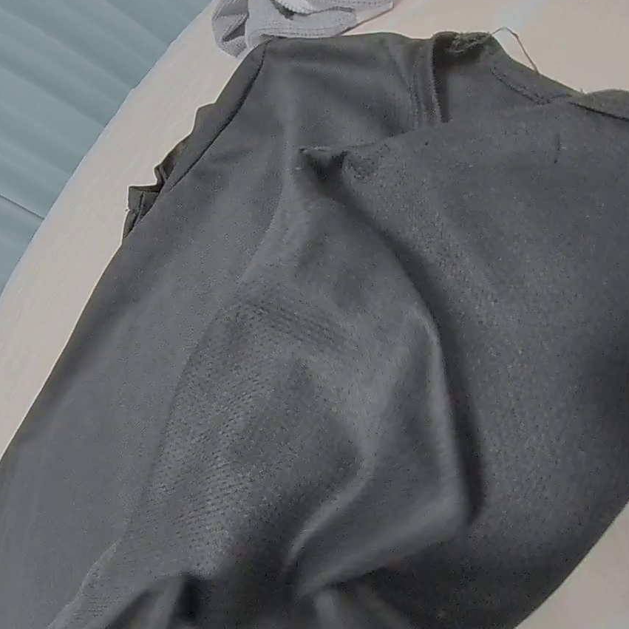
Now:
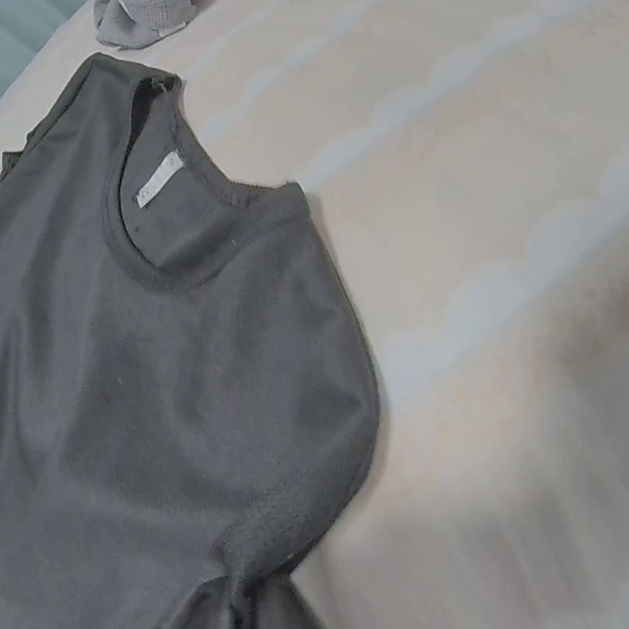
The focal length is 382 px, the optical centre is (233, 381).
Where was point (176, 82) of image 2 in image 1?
[487, 40]
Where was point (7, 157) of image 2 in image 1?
[138, 193]
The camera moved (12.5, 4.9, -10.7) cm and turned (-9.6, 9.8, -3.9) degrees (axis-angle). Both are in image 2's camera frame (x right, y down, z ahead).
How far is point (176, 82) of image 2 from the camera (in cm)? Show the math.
Match in image 1: (487, 40)
Lens distortion: too large to triangulate
Estimated depth ~ 20.1 cm
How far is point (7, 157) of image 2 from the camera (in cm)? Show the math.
Match in image 1: (138, 193)
Lens distortion: too large to triangulate
Estimated depth ~ 30.0 cm
